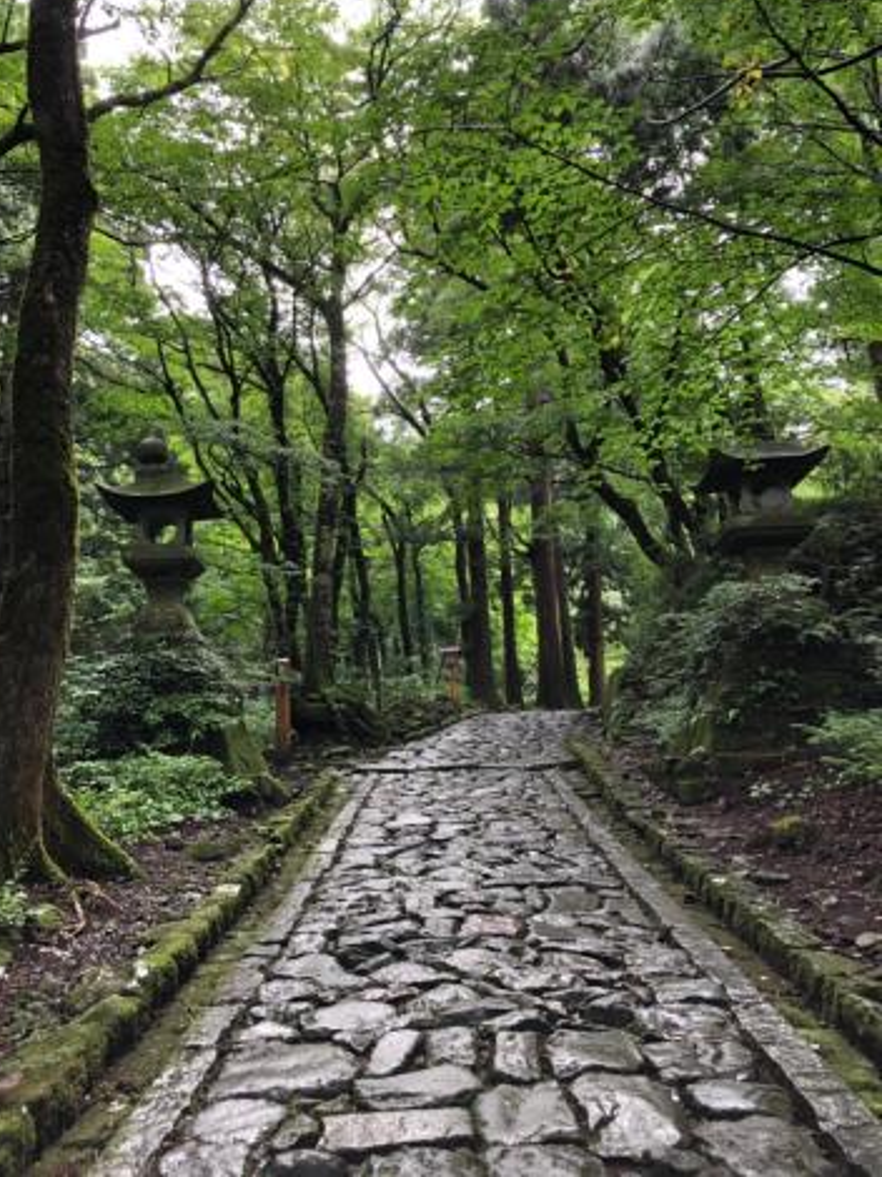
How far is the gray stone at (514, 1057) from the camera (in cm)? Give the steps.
Opposite edges: (517, 1031), (517, 1082)
Actual size: about 19.6 cm
Apparent size = 1082 - 1031 = 51 px
Focal length: about 880 px
Distance = focal length * actual size / apparent size = 880 * 19.6 / 51 = 338.2 cm
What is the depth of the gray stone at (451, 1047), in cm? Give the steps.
Opposite edges: (426, 1047), (477, 1047)
Actual size: about 20.1 cm
Apparent size = 477 - 426 = 51 px
Distance = focal length * actual size / apparent size = 880 * 20.1 / 51 = 346.8 cm
